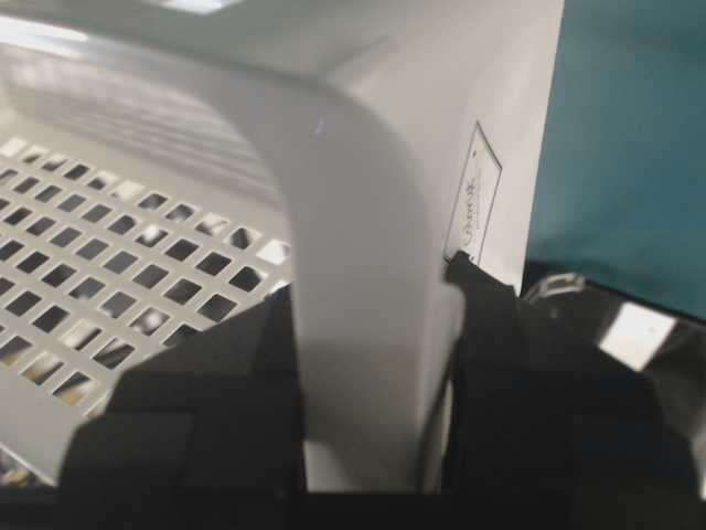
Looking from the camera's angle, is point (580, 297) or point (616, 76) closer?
point (616, 76)

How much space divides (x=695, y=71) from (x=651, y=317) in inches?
8.24

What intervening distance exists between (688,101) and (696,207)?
8.4 cm

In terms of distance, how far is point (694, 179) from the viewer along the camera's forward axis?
0.53m

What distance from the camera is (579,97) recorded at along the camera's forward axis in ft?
1.83

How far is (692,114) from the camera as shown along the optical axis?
502 mm

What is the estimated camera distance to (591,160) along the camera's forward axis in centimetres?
58.1

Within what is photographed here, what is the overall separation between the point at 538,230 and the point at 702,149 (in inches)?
6.86

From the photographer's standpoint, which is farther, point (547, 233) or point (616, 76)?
point (547, 233)

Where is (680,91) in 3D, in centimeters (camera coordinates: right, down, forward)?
(23.1, -12.9, 50.0)

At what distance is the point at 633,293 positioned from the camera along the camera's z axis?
62.1cm

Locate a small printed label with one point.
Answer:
(471,211)

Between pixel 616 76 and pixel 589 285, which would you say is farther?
pixel 589 285

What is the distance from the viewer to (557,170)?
2.002 feet

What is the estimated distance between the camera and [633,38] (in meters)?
0.50

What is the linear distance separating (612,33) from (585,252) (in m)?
0.20

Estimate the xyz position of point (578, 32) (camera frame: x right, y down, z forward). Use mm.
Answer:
(170, -179, 528)

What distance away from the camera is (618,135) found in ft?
1.81
